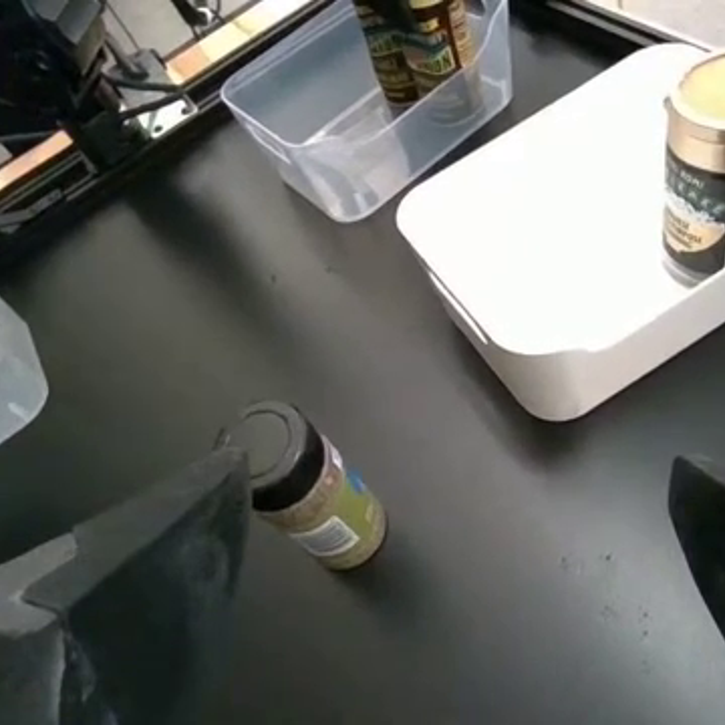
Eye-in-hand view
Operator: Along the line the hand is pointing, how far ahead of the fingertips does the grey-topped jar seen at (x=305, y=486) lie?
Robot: Roughly 5.6 inches.
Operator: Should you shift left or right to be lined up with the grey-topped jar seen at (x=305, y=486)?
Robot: It's left for the grey-topped jar seen at (x=305, y=486).
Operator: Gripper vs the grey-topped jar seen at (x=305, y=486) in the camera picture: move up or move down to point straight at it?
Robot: That's a move down.
